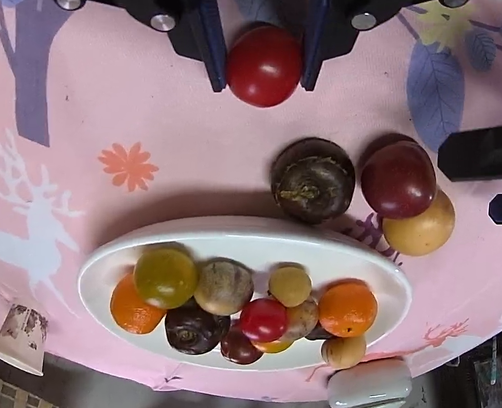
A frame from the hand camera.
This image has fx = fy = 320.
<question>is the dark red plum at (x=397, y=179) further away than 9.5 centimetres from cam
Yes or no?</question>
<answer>Yes</answer>
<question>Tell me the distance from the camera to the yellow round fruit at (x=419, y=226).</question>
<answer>15.7 centimetres</answer>
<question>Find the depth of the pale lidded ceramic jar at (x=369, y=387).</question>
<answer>39.0 centimetres</answer>
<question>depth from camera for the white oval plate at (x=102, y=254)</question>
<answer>16.2 centimetres</answer>
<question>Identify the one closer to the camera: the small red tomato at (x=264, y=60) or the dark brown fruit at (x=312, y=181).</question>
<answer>The small red tomato</answer>
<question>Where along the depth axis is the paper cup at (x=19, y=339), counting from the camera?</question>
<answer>27.2 centimetres</answer>
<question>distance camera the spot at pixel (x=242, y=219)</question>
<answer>15.6 centimetres</answer>
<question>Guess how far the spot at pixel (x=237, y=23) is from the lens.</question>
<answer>11.0 centimetres</answer>
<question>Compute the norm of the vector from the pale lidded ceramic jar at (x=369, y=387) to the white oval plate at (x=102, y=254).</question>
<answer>42.1 centimetres</answer>
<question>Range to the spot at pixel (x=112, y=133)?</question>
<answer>14.7 centimetres</answer>
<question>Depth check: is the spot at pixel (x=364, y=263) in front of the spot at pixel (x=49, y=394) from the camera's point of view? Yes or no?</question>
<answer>Yes</answer>
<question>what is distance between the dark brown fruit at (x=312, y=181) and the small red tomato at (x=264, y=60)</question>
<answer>6.4 centimetres</answer>
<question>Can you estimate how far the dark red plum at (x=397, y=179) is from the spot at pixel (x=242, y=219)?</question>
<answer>7.6 centimetres</answer>
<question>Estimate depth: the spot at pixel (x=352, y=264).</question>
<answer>21.3 centimetres</answer>
